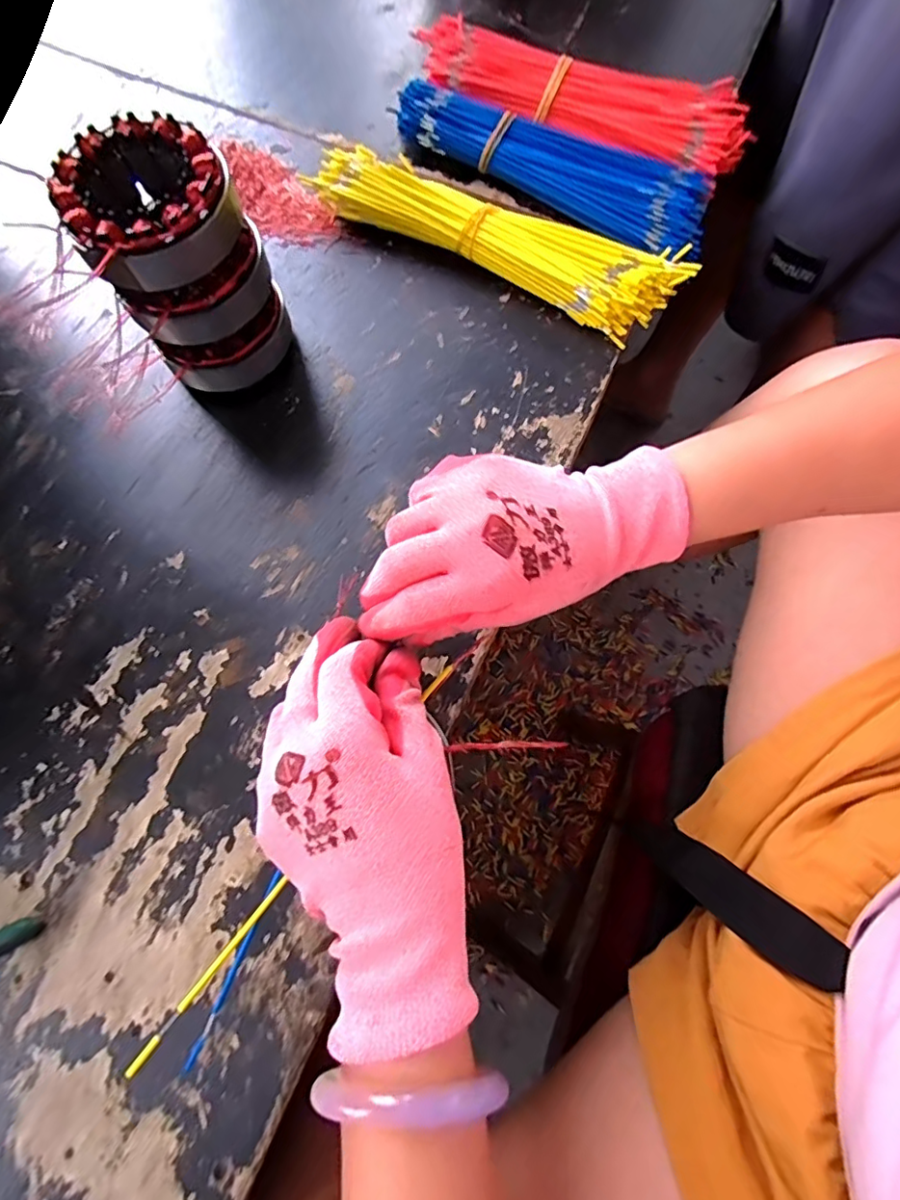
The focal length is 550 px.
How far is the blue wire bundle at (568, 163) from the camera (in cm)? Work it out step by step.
Edge pixels: (397, 119), (703, 223)
True size: about 24.5 cm
Size in pixels = sqrt((703 - 397)^2 + (223 - 119)^2) = 323 px
Depth = focal length * true size / size in pixels = 550 * 24.5 / 323 = 41.7 cm
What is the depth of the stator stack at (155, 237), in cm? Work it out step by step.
Edge pixels: (93, 128), (250, 388)
True size: about 18.2 cm
Size in pixels = sqrt((250 - 93)^2 + (388 - 128)^2) = 304 px
Depth = focal length * true size / size in pixels = 550 * 18.2 / 304 = 32.9 cm
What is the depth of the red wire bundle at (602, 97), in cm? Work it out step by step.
Edge pixels: (414, 34), (749, 133)
True size: about 27.5 cm
Size in pixels = sqrt((749 - 414)^2 + (133 - 34)^2) = 349 px
Depth = focal length * true size / size in pixels = 550 * 27.5 / 349 = 43.3 cm
